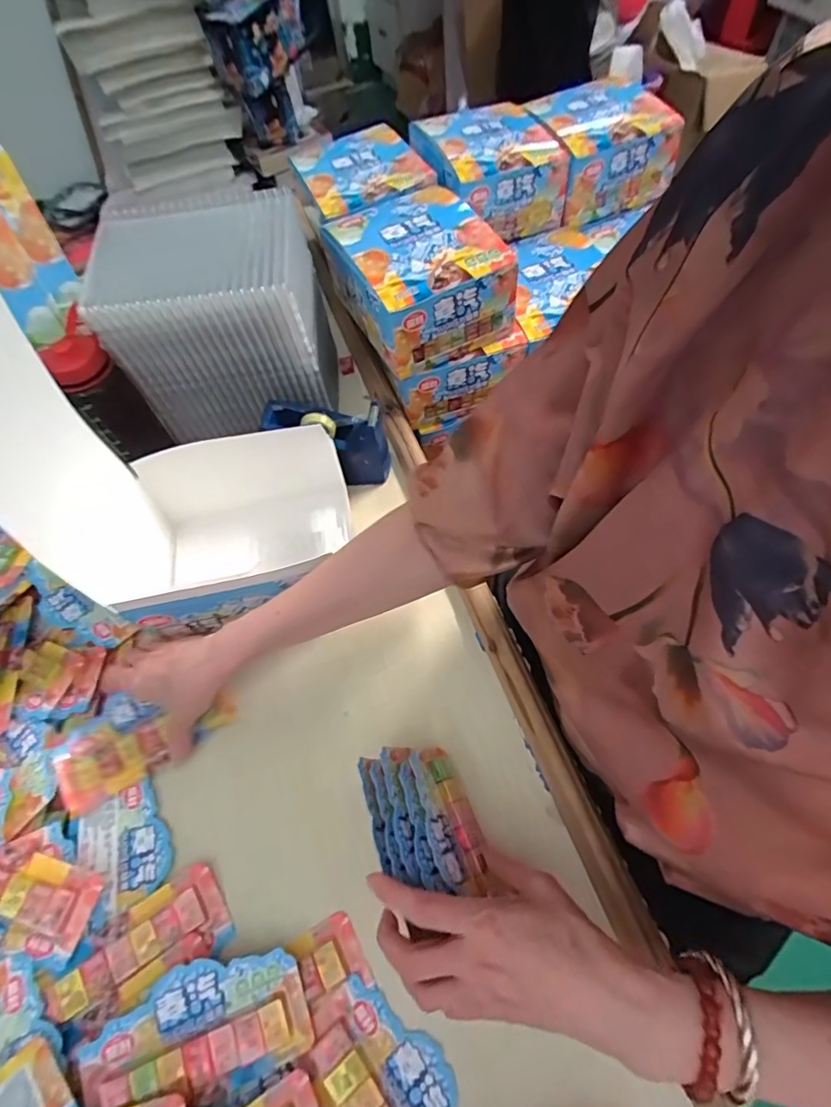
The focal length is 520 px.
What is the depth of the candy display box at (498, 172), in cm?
71.9
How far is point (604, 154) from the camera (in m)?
0.67
